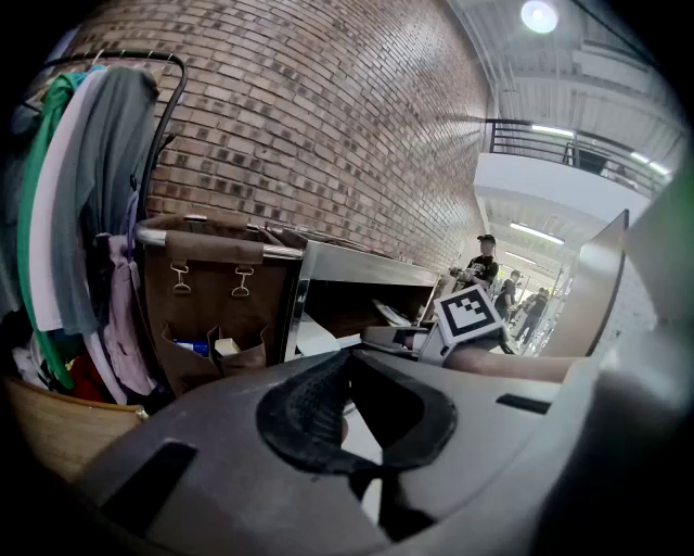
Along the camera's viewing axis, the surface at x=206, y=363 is 23 centimeters out.
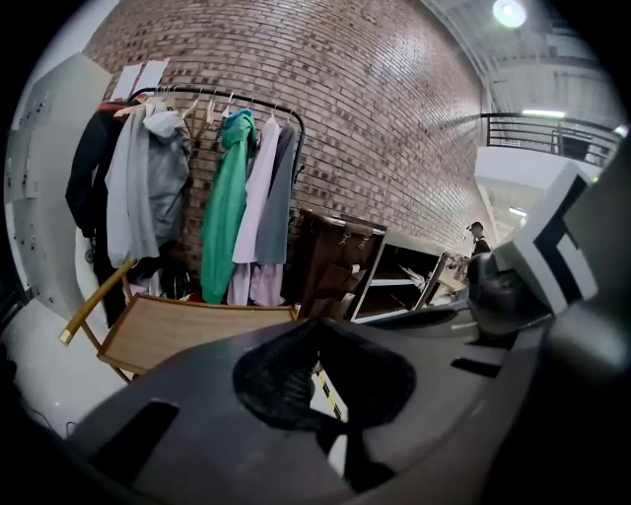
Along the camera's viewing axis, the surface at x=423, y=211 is 147 centimeters out.
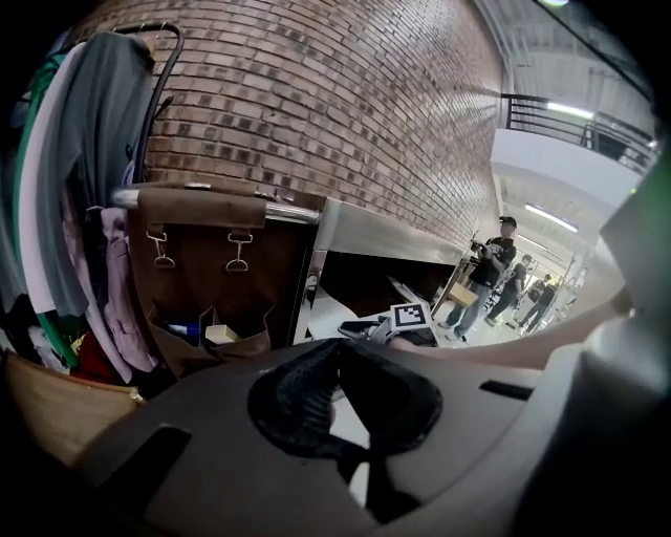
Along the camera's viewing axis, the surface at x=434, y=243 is 40 centimeters out.
